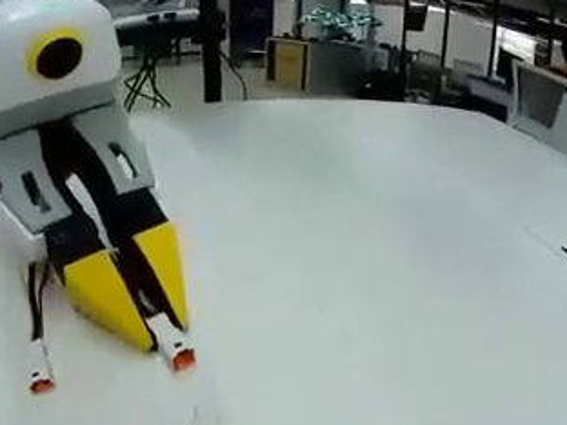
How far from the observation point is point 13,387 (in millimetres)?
117

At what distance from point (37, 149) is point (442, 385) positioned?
0.717 ft

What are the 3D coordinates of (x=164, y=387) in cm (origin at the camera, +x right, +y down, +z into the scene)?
(-4.5, 6.8, 13.3)

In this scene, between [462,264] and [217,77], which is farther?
[217,77]

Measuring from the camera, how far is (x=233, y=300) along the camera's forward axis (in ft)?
0.605

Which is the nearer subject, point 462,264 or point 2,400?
point 2,400

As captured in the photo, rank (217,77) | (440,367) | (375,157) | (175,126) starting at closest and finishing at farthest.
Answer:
(440,367) → (375,157) → (175,126) → (217,77)

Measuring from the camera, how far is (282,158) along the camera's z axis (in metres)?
0.374

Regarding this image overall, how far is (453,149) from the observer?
0.501m

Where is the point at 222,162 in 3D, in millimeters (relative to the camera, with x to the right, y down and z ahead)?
(-55, -47, 352)

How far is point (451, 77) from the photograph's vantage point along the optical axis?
4.351 m

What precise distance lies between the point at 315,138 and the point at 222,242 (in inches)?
9.98

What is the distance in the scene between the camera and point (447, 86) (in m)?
4.371

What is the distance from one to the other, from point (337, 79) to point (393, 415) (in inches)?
197.73

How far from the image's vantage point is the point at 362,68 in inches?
192.58

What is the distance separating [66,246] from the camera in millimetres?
141

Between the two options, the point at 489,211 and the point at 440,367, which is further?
the point at 489,211

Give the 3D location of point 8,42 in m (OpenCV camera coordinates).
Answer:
(-0.107, -0.079, 0.119)

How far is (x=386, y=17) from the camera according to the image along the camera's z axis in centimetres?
504.4

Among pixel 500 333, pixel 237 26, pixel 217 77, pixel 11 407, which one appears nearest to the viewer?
pixel 11 407

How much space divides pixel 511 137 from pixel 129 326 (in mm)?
848

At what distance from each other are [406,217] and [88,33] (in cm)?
24.4

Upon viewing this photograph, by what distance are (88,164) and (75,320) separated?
0.080 meters
